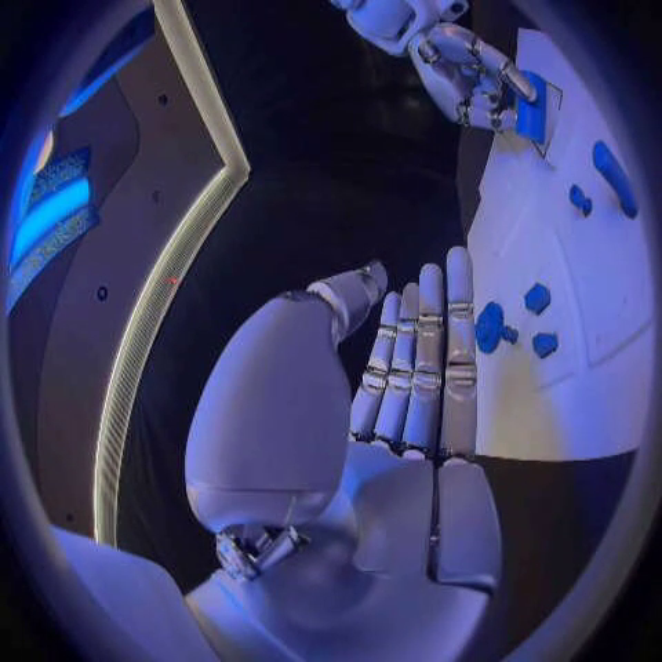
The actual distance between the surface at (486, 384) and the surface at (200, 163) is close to 174 centimeters.
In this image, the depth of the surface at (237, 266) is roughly 79 centimeters.
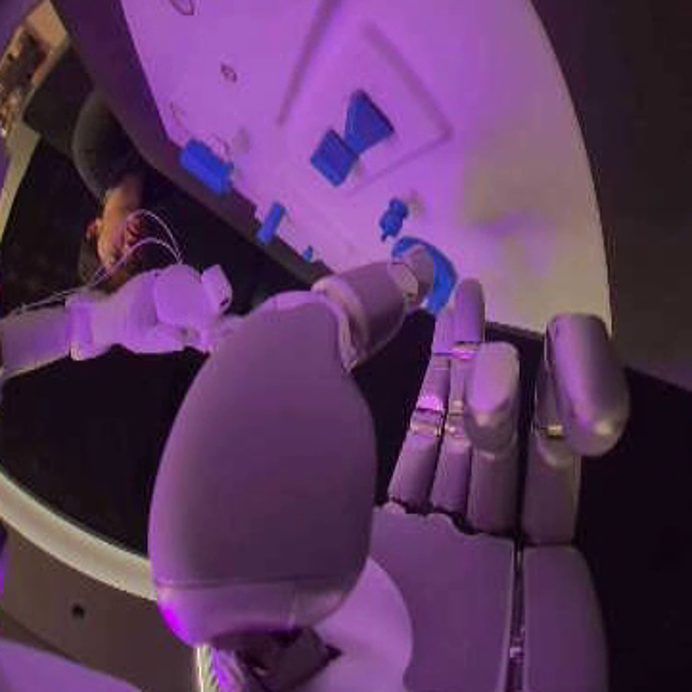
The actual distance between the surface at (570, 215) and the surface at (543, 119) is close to 4 centimeters.
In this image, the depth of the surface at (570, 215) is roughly 8 centimeters.
